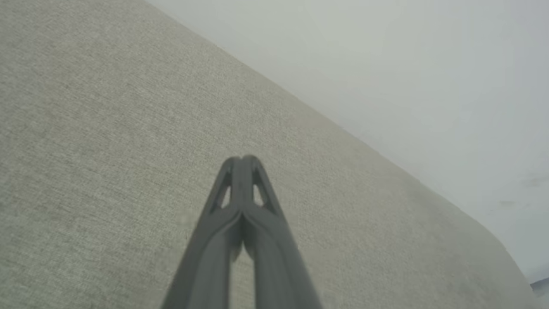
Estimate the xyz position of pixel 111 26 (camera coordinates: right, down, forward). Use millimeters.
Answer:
(-161, -126, 292)

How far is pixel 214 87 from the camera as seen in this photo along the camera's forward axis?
0.334 metres

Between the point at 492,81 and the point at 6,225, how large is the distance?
0.767 metres

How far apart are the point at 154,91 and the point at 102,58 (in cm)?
5.1

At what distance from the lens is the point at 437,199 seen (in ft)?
1.782

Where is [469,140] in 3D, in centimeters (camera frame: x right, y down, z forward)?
(44.0, -3.3, 72.3)

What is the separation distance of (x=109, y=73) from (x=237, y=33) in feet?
1.215

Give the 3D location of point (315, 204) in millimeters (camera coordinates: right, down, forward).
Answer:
(38, 47, 304)

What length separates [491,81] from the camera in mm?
628

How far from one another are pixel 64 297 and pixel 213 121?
0.182m

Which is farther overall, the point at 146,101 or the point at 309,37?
the point at 309,37

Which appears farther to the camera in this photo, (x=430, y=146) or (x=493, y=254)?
(x=430, y=146)

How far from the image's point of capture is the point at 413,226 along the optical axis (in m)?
0.407

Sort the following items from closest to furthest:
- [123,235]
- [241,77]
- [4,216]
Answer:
[4,216] → [123,235] → [241,77]

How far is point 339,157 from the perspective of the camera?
40.4 cm

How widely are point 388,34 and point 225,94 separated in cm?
38.2

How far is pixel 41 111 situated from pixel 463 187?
2.967 ft

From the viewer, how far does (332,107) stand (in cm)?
67.4

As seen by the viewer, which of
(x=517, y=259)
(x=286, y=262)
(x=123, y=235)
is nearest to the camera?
(x=286, y=262)

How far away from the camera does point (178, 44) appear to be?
35.6 cm

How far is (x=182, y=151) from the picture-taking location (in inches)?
9.51

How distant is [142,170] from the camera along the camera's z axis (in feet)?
0.685

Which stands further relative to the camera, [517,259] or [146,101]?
[517,259]
